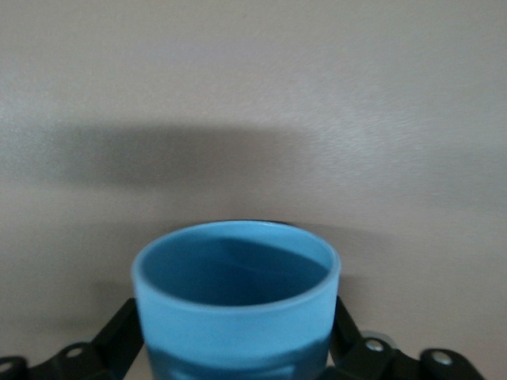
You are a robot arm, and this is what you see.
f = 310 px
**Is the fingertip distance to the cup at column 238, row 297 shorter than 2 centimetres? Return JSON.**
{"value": true}

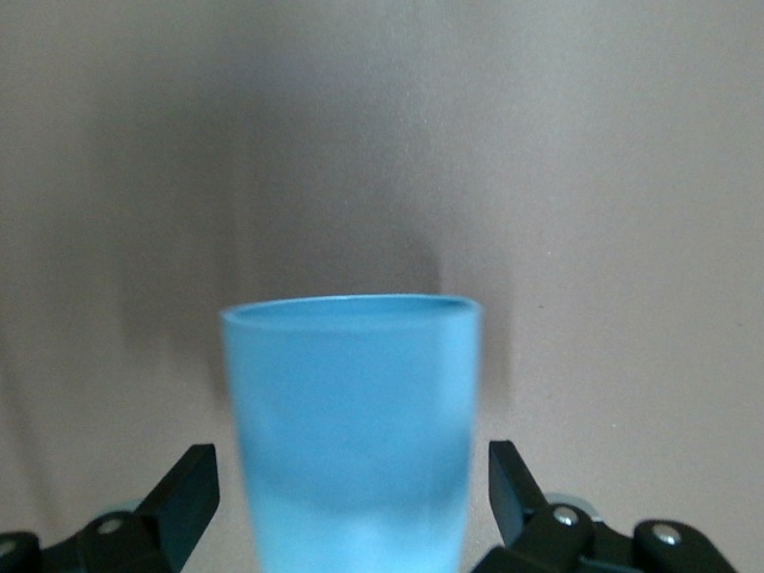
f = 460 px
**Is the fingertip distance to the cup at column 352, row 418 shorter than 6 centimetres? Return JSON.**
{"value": true}

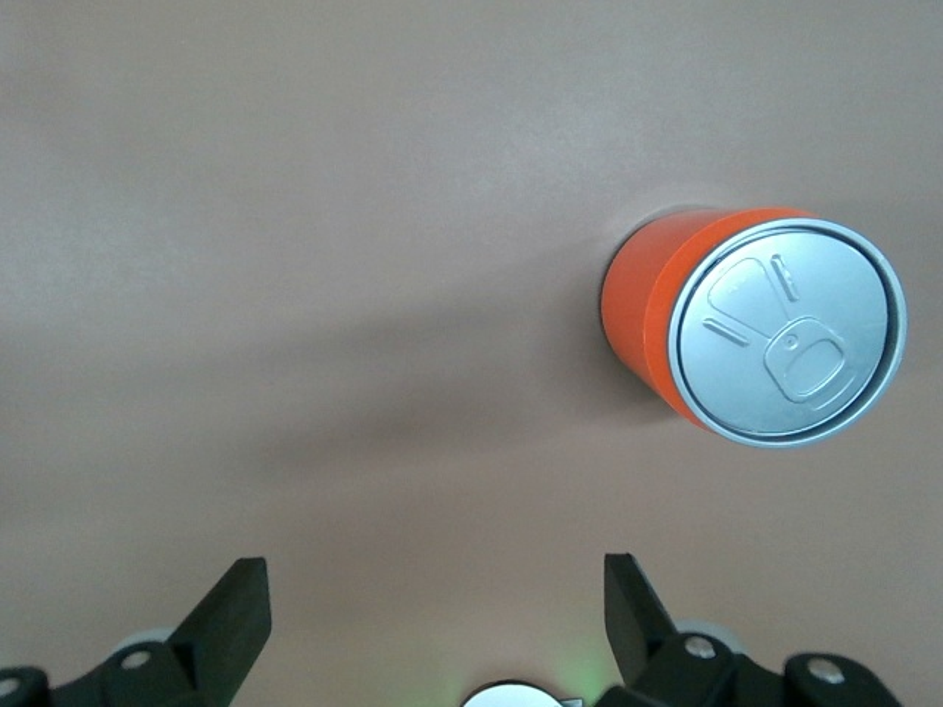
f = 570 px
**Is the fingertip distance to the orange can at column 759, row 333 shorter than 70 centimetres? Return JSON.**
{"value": true}

